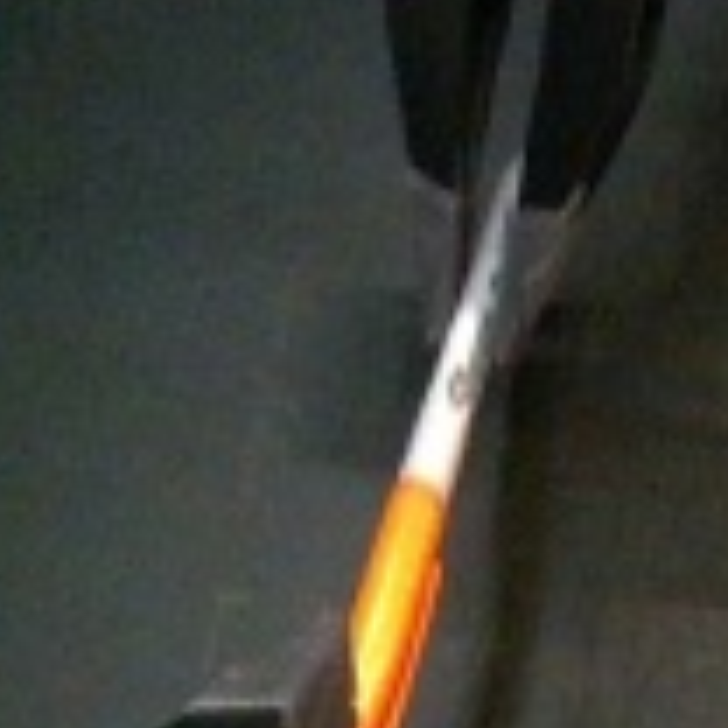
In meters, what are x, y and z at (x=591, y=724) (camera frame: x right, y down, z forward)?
(0.063, 0.076, 0.300)

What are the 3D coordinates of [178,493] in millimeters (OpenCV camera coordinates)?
(-57, 31, 358)

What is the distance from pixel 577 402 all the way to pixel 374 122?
12.0 cm

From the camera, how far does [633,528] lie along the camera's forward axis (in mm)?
324

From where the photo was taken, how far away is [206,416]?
368 mm

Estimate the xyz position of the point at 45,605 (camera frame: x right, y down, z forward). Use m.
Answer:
(-0.094, 0.055, 0.347)

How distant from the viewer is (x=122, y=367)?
38.2cm

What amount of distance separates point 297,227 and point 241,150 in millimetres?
36

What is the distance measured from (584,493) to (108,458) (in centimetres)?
15.1

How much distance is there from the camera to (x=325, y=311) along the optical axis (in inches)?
14.96

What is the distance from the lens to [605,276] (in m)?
0.37

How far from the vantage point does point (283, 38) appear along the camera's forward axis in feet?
1.44

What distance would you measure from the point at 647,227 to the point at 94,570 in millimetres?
198

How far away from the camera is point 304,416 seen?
0.36 m

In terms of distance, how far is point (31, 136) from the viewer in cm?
43.4

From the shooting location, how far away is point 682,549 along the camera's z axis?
1.043ft

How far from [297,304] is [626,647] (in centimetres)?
14.4

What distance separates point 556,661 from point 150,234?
0.19 metres
